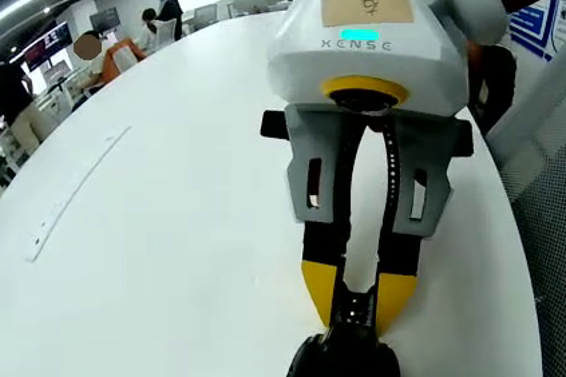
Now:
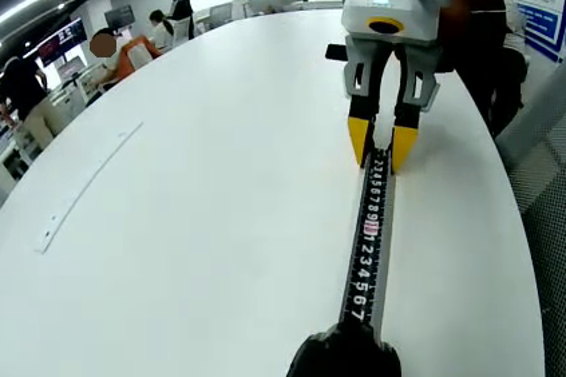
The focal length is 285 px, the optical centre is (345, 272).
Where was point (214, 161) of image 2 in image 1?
[203, 164]
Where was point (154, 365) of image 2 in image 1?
[151, 374]
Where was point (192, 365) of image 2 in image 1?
[189, 372]
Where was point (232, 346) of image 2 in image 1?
[229, 352]
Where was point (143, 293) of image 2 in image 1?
[136, 301]
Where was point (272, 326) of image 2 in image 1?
[269, 330]
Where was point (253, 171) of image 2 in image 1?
[243, 174]
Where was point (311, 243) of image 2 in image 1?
hidden
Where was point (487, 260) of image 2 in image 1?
[480, 256]
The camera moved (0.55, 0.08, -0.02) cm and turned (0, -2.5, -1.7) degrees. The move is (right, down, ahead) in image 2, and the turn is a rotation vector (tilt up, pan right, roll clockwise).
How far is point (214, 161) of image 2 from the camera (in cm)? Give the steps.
Same point in image 1: (203, 164)
Lens distortion: too large to triangulate
Depth ~ 28.7 cm
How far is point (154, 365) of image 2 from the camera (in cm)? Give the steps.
Same point in image 1: (151, 374)
Lens distortion: too large to triangulate
Depth ~ 17.1 cm
